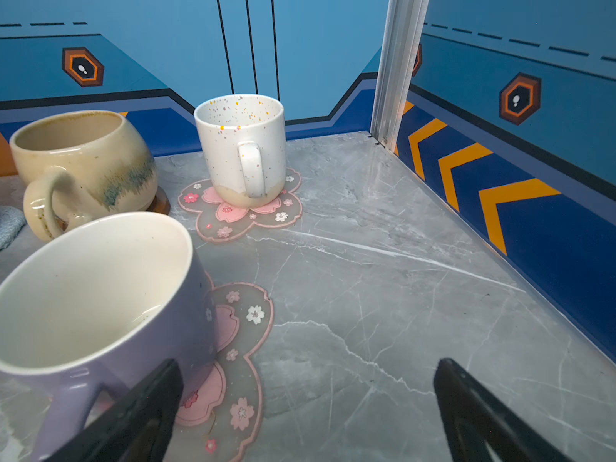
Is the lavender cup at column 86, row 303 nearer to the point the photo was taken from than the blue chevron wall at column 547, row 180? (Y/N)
Y
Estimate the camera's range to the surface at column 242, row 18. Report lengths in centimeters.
36 centimeters
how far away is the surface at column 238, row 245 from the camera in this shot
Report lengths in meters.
0.27 meters
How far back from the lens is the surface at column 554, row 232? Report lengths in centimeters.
26 centimeters
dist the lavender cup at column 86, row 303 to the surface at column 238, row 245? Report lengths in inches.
5 inches
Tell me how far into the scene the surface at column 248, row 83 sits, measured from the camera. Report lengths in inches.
16 inches
